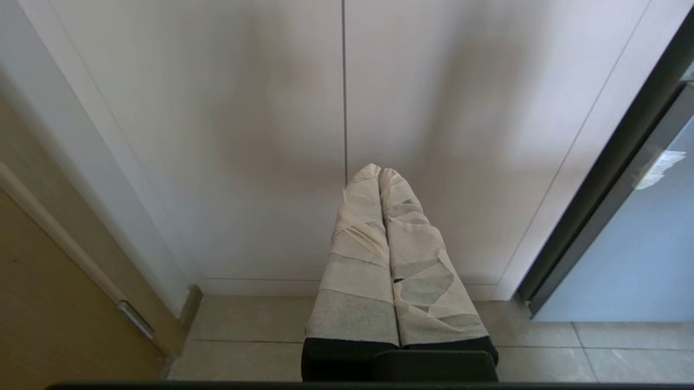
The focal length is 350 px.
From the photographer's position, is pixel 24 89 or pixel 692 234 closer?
pixel 24 89

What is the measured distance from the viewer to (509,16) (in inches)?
21.49

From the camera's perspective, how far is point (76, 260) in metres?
0.617

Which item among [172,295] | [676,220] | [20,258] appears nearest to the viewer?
[20,258]

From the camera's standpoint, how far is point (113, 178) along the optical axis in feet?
2.348

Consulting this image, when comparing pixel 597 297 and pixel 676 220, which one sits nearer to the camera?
pixel 676 220

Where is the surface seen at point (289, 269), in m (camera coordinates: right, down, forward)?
(-0.160, 0.209, 1.030)

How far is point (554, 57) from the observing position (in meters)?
0.593

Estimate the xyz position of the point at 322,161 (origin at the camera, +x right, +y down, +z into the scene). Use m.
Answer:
(-0.047, -0.076, 0.750)

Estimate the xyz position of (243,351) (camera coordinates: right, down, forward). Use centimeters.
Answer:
(-29.3, 44.5, 101.7)

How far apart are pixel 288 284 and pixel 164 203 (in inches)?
17.24

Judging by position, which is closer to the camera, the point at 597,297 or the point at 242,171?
the point at 242,171

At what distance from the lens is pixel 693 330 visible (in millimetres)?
1054

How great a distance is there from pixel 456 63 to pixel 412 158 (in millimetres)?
210

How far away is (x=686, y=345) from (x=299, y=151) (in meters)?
1.246

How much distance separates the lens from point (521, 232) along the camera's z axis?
908mm

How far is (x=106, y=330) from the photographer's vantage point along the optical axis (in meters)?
0.701

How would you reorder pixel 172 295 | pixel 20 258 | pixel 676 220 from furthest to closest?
pixel 172 295
pixel 676 220
pixel 20 258

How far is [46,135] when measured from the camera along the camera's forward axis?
21.66 inches

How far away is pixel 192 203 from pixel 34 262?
0.327 meters

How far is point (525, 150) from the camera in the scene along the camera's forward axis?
727 millimetres

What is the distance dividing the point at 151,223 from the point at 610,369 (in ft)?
4.240

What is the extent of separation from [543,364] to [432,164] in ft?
2.318
